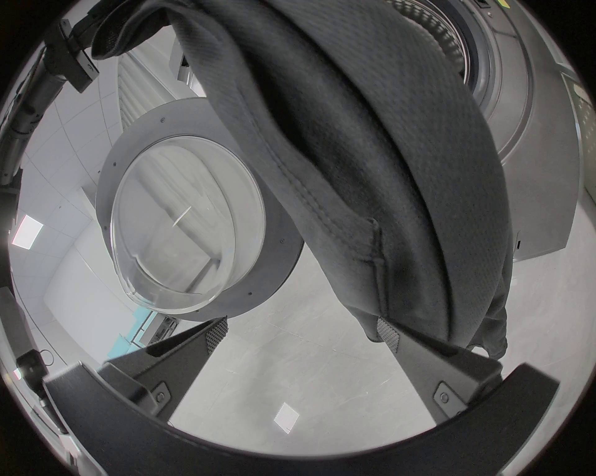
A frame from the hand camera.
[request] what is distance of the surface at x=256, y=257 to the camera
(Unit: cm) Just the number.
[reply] 29.5
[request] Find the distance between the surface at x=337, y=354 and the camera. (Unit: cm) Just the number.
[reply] 36.3
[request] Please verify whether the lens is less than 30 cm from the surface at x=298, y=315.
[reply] No
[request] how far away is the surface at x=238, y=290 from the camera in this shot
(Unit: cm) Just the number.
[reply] 30.3
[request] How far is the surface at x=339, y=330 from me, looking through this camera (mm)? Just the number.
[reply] 417
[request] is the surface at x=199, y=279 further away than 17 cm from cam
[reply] Yes
